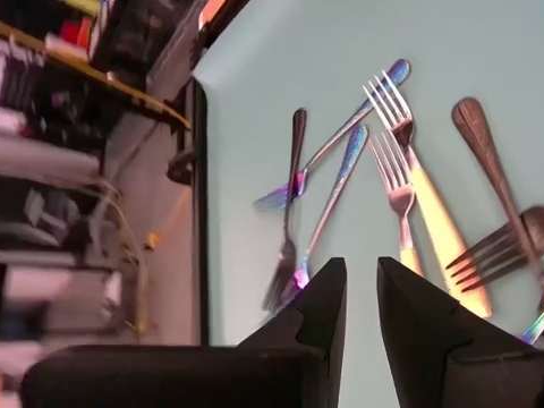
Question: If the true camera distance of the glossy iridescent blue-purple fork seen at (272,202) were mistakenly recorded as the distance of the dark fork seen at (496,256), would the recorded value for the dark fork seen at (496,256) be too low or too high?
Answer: too high

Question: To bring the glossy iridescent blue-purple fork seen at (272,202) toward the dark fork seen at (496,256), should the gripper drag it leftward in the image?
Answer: no

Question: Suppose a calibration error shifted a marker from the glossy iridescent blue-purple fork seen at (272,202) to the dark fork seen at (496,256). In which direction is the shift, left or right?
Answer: right

